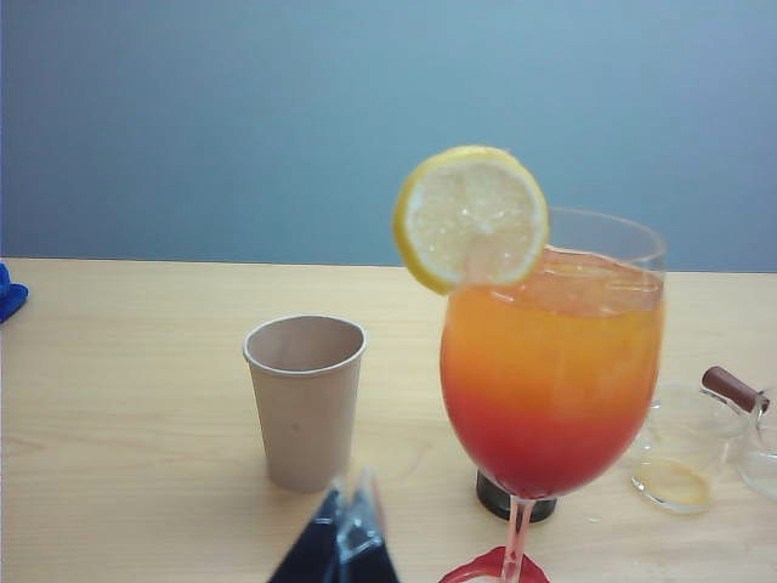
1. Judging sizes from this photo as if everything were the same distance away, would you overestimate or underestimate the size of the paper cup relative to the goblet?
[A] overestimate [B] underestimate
B
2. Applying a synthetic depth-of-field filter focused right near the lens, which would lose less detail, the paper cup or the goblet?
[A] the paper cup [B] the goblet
B
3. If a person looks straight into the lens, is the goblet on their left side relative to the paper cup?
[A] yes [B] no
A
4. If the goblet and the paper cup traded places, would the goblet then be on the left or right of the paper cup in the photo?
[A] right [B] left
B
